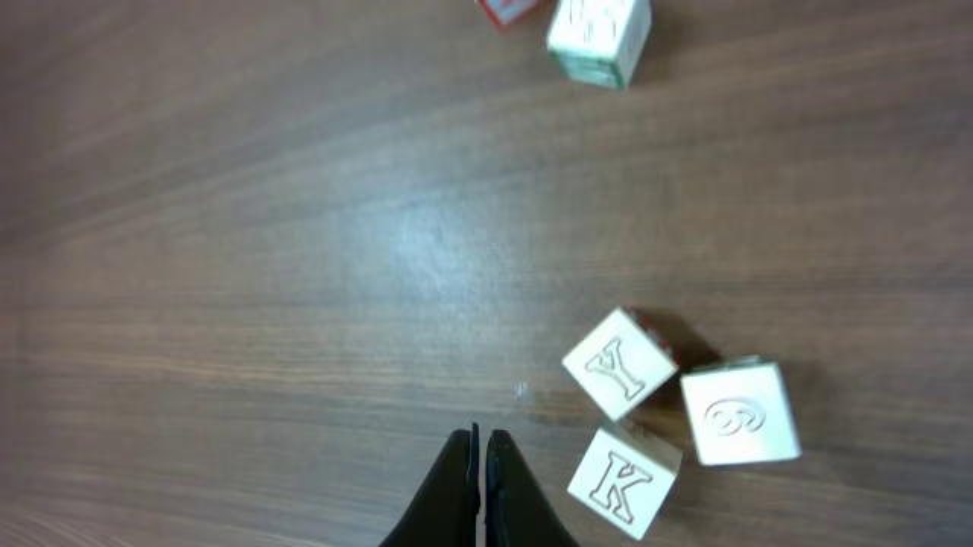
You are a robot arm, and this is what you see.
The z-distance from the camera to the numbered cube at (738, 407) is 16.1 cm.
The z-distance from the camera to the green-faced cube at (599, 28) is 18.7 cm.
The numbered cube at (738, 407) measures 3.0 cm across.
